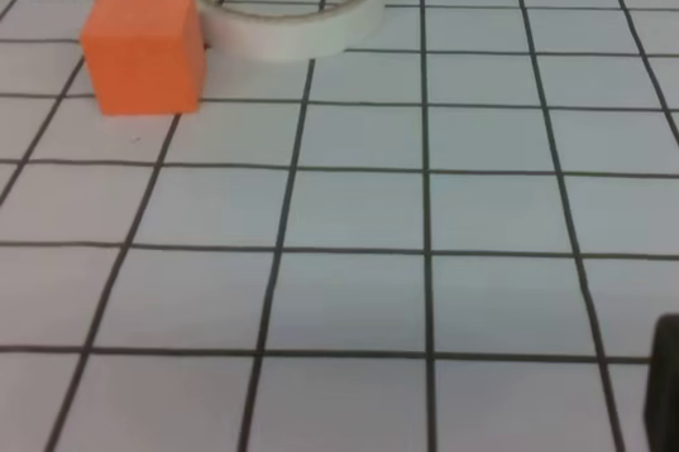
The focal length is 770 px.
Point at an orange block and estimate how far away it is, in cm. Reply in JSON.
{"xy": [142, 35], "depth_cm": 28.1}
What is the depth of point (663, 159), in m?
0.292
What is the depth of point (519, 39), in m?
0.357
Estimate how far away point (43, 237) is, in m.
0.252
